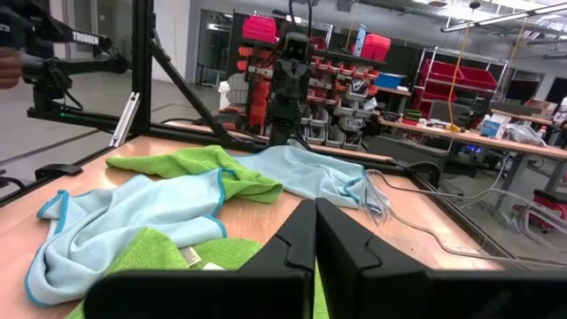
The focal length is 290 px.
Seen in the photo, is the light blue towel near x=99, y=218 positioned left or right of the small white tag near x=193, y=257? Left
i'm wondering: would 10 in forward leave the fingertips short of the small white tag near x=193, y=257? No
